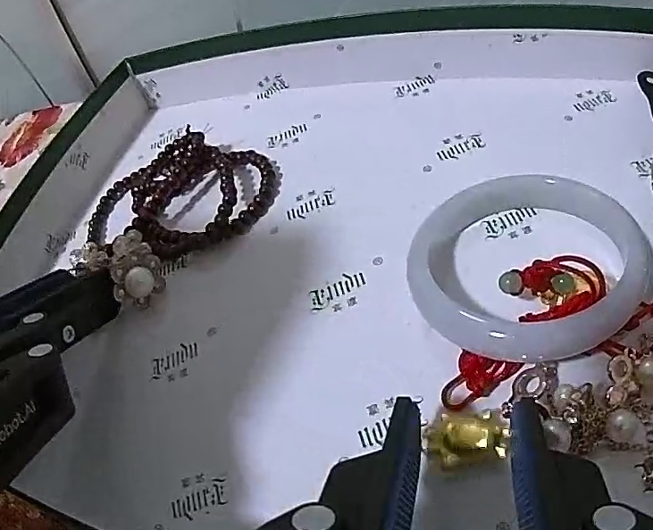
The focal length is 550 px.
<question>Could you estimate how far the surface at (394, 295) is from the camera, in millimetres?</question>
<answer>163 millimetres.</answer>
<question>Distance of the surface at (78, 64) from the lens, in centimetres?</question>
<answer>37.5 centimetres.</answer>
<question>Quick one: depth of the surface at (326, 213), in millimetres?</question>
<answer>194 millimetres.</answer>
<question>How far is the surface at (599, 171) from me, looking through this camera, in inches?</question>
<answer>6.6 inches.</answer>
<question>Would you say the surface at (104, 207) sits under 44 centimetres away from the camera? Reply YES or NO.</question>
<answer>YES.</answer>
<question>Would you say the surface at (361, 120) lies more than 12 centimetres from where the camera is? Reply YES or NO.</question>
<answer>YES.</answer>
